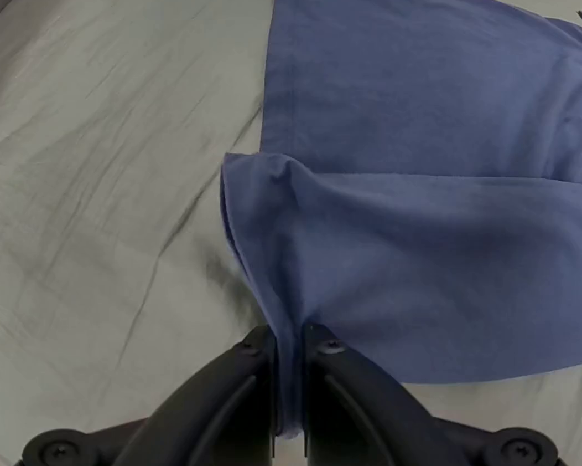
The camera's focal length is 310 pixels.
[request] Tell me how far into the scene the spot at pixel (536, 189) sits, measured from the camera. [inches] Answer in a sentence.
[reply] In camera coordinates, the spot at pixel (536, 189) has a depth of 6.0 in.
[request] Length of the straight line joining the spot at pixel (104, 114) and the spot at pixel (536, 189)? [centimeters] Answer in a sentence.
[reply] The distance of the spot at pixel (104, 114) from the spot at pixel (536, 189) is about 29.0 cm.
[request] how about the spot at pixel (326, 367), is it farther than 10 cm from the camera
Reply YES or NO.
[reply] NO
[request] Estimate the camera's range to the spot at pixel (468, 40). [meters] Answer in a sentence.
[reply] Measured from the camera, the spot at pixel (468, 40) is 0.212 m away.
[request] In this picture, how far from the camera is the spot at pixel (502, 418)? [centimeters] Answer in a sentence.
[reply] From the viewpoint of this photo, the spot at pixel (502, 418) is 12.6 cm away.
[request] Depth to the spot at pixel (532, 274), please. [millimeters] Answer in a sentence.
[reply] The depth of the spot at pixel (532, 274) is 145 mm.
